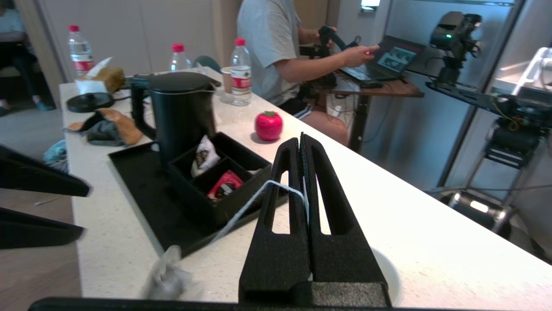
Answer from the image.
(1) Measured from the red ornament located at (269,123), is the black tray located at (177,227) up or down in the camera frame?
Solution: Down.
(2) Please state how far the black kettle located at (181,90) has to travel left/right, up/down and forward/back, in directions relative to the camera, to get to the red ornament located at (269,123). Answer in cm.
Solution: Right by 15.6 cm / down by 4.0 cm / forward by 19.5 cm.
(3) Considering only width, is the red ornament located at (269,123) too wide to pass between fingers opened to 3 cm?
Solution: Yes.
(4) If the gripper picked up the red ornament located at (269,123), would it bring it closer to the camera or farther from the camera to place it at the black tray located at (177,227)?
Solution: Closer.
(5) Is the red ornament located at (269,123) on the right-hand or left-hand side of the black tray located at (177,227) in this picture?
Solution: Right.
